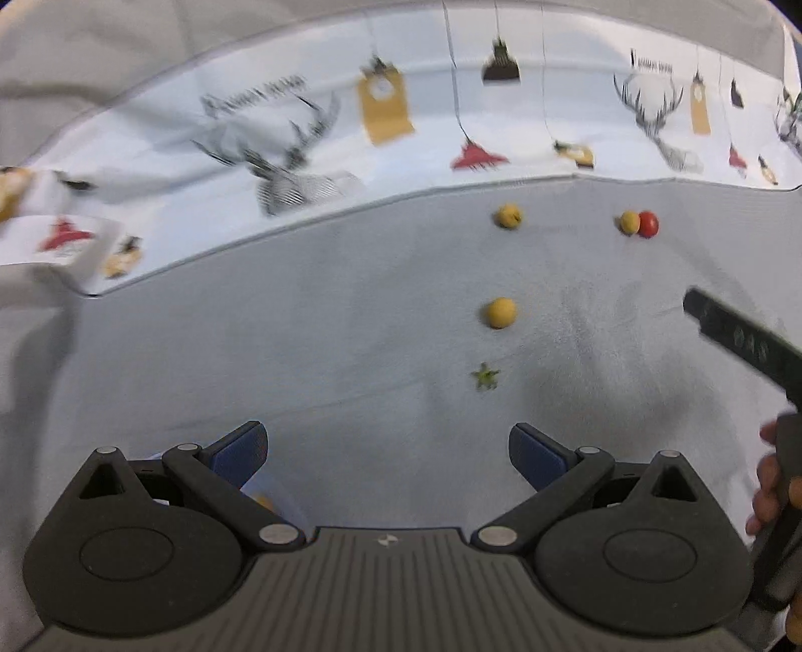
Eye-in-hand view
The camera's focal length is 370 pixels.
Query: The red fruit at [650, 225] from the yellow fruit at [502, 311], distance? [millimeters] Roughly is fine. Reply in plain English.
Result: About 242 mm apart.
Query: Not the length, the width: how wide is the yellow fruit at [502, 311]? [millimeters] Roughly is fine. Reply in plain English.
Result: The yellow fruit at [502, 311]: about 27 mm.
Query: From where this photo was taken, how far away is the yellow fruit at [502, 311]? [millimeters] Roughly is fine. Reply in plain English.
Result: 310 mm from the camera.
